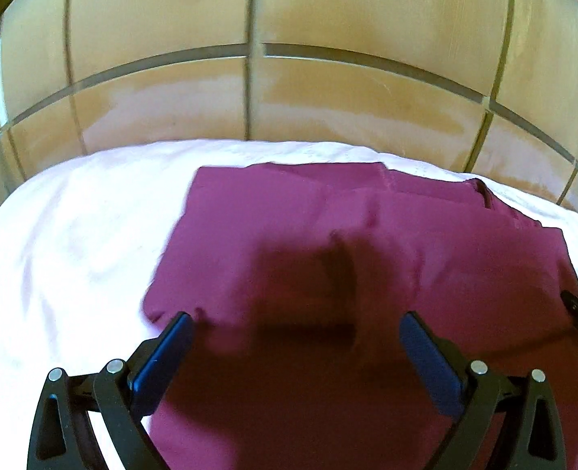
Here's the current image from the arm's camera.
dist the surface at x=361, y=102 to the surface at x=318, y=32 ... 14 cm.
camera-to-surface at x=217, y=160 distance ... 30 cm.
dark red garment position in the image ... x=336, y=233
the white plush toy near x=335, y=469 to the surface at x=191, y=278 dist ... Not in view.
